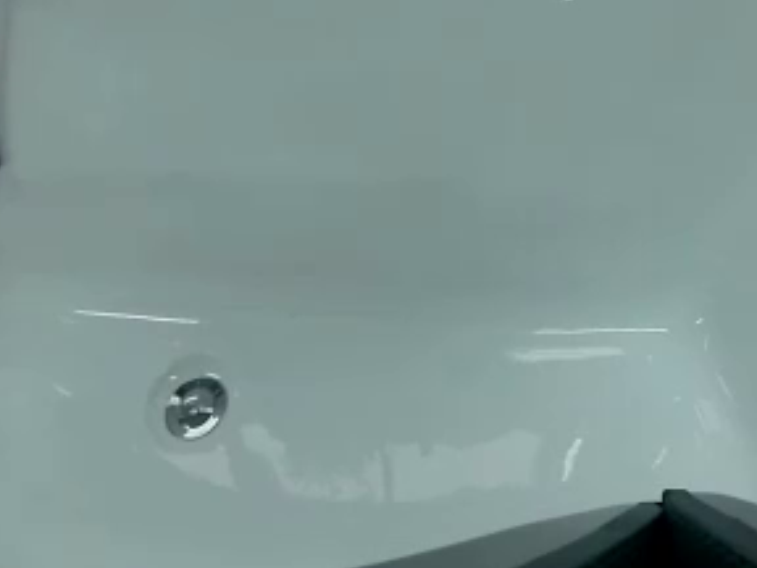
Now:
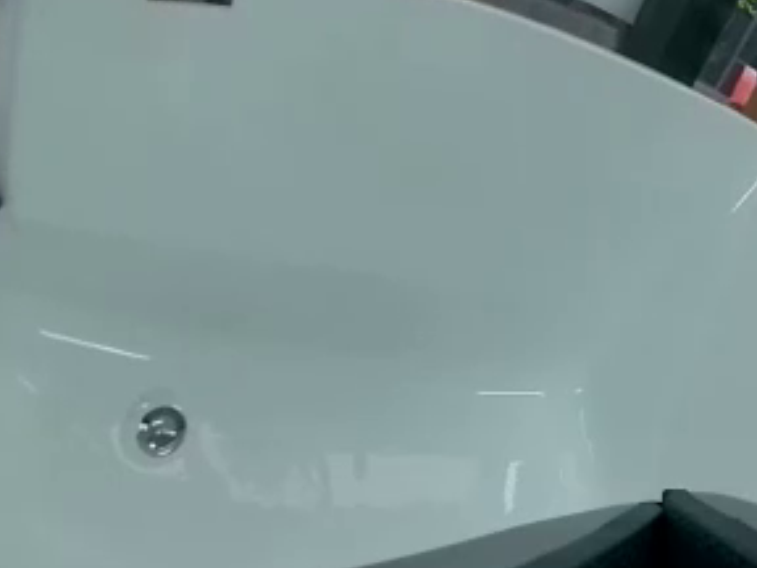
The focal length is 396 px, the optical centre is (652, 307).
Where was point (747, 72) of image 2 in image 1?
out of view
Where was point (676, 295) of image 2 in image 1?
out of view
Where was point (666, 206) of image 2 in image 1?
out of view
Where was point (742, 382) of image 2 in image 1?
out of view
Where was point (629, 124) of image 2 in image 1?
out of view
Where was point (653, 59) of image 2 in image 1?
out of view
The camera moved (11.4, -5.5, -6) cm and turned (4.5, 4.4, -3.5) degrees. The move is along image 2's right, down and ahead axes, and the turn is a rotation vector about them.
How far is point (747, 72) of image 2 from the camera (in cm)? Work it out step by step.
Match in image 1: out of view, so can't triangulate
Depth by eye ~ 91.5 cm
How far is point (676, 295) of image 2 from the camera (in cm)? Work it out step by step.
Match in image 1: out of view, so can't triangulate
Depth by eye ~ 49.4 cm
